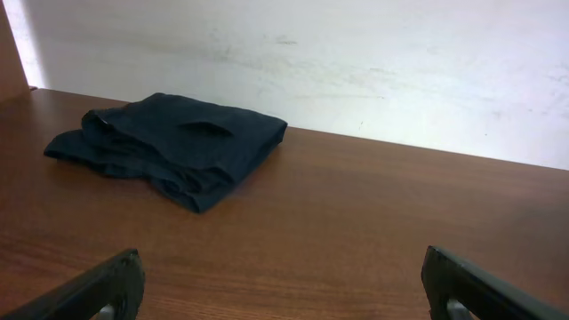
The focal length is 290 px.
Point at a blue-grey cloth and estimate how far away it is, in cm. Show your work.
Location: (188, 143)
Opposite edges: (85, 114), (252, 170)
Size in the image = √((252 - 85)² + (170 - 114)²) = 176 px
Actual size ≈ 23.9 cm
Distance = focal length · actual size / size in the image = 290 · 23.9 / 176 = 39.4 cm
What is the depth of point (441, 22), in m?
0.511
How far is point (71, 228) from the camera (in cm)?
30.6
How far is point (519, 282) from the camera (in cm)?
32.9
